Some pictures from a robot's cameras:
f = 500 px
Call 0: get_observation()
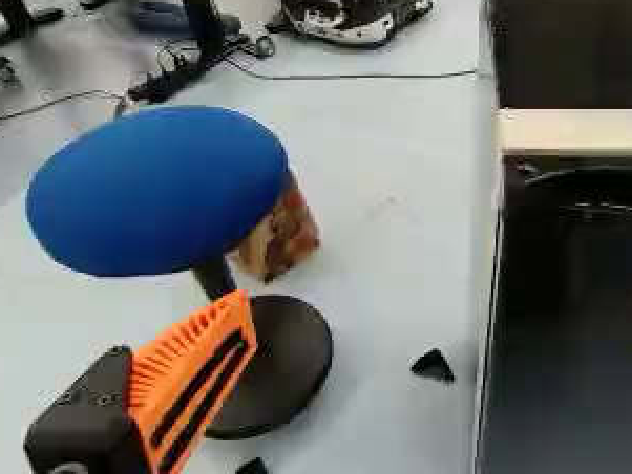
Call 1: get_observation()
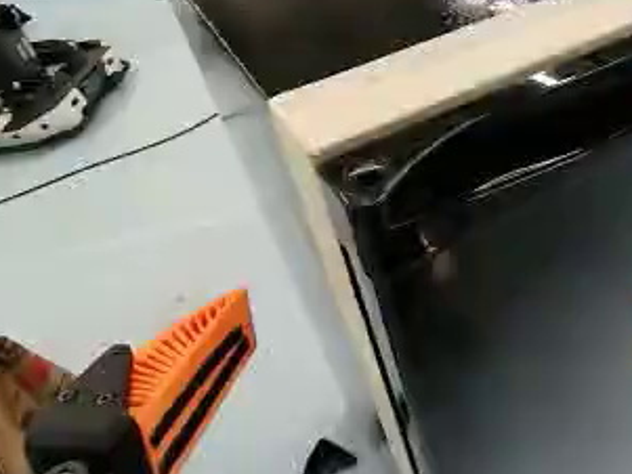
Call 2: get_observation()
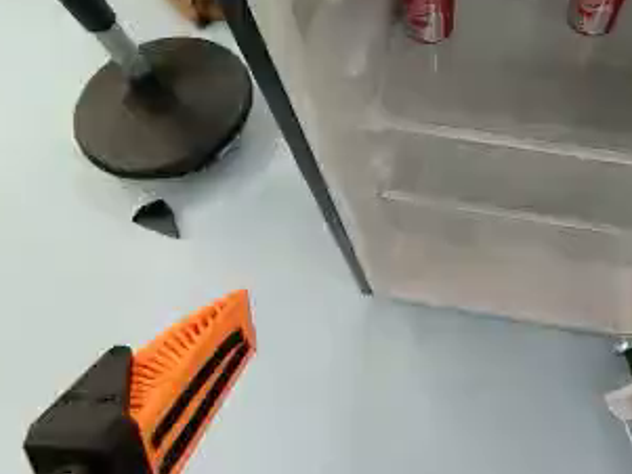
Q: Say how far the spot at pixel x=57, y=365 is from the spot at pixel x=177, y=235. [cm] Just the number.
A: 25.3
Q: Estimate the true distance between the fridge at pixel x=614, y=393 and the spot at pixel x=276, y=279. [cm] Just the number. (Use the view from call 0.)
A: 96.0
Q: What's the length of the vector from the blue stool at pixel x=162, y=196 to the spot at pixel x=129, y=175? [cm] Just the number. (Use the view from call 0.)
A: 5.6
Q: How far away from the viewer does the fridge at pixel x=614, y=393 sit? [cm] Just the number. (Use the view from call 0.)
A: 41.3
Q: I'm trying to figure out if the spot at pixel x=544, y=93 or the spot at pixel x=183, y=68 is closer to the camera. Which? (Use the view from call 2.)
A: spot at pixel x=544, y=93
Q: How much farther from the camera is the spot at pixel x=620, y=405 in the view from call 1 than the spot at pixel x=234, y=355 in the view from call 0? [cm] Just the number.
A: 19.0
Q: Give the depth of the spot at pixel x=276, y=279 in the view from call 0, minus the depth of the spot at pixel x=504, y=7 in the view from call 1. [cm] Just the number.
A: 107.6
